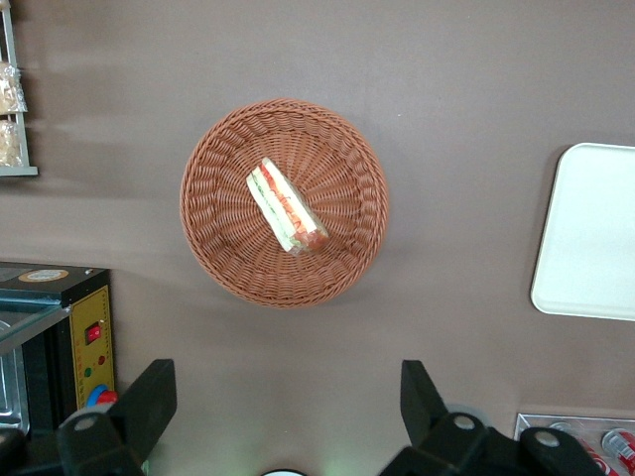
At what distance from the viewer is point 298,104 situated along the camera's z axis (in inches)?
20.13

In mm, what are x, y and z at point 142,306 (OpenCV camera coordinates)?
(-294, 105, 634)

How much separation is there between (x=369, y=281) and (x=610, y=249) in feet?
1.229

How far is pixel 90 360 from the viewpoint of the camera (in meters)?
0.577

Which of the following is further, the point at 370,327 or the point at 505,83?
the point at 370,327

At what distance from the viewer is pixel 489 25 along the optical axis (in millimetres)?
532

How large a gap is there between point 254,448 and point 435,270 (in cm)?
44.8

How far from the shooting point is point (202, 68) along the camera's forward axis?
0.554 m

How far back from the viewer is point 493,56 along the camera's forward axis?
1.771ft

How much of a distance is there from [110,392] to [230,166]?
16.63 inches

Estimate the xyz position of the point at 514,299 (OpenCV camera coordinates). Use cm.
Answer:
(31.1, 9.1, 61.4)

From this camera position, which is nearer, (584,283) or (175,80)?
(175,80)

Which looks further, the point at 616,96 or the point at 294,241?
the point at 616,96

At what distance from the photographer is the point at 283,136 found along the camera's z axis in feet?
1.837

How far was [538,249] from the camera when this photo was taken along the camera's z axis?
1.955 feet

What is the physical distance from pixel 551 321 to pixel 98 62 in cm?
80.1

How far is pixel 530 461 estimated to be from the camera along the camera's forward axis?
0.091 meters

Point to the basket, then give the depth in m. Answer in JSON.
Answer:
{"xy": [223, 263], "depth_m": 0.582}
